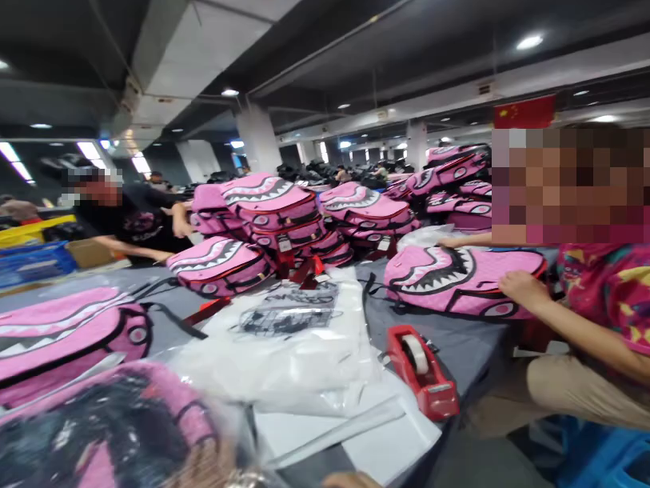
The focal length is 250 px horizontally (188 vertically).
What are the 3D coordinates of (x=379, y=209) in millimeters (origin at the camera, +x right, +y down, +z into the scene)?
(277, -234, 1244)

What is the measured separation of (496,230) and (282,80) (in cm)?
617.6

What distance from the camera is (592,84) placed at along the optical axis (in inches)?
197.63

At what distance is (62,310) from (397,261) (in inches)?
45.18

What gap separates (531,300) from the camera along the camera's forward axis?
1.784 feet

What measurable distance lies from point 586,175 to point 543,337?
0.603m

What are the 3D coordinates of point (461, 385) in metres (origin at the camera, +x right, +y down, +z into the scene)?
(0.278, 0.381, 0.483)

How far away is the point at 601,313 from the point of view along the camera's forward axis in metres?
0.427

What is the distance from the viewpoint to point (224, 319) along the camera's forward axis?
86.4 centimetres

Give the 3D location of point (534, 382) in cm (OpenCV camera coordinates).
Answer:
(53.0, 46.5, 58.2)

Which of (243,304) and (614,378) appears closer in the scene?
(614,378)

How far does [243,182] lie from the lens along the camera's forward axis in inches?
49.40

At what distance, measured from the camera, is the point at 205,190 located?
1348 millimetres

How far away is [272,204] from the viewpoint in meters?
1.105

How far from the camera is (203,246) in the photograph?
4.282 ft

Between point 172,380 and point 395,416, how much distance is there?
1.470 feet

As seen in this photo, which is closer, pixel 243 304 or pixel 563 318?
pixel 563 318

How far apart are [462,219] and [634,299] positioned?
1.279m

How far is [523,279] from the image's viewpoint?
564mm

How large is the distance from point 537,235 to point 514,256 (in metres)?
0.113
